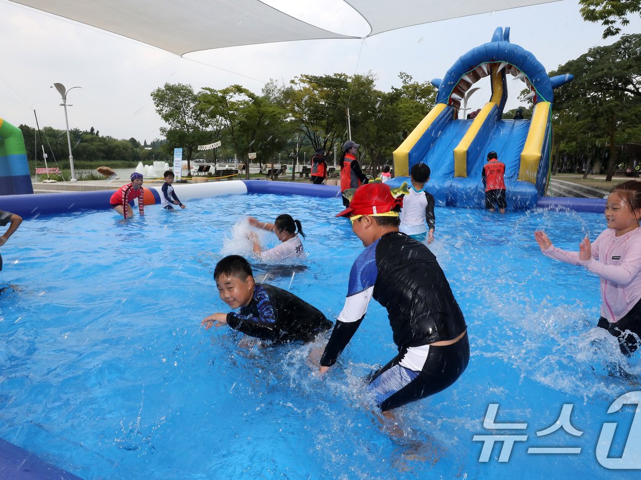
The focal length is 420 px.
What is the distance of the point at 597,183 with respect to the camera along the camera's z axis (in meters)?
26.6

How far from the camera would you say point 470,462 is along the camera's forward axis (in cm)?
223

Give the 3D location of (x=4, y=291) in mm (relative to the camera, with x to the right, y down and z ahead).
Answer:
(-3435, 558, 4431)

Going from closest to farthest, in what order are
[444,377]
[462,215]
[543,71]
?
[444,377] → [462,215] → [543,71]

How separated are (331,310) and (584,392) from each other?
7.49 ft

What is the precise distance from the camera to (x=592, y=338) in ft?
10.5

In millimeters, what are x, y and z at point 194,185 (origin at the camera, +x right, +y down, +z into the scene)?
(-4088, -1760, 13472)

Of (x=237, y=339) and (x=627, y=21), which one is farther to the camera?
(x=627, y=21)

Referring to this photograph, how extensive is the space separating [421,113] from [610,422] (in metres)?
28.9

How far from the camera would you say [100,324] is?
12.8 ft

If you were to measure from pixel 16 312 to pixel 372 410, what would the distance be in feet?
12.1

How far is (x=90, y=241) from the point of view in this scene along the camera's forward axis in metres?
7.10

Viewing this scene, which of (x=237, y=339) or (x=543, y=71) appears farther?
(x=543, y=71)

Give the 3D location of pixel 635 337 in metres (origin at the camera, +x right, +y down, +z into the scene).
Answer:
(2.07, 0.64, 2.86)

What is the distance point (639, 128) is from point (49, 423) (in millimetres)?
42787

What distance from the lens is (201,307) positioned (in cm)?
439

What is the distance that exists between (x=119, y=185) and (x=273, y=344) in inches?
739

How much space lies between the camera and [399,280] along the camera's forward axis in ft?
6.65

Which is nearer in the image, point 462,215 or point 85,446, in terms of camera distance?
point 85,446

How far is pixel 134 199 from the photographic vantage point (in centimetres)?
1025

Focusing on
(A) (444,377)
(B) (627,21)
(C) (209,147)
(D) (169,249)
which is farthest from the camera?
(C) (209,147)

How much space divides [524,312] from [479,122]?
10.1 m

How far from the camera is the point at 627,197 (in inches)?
104
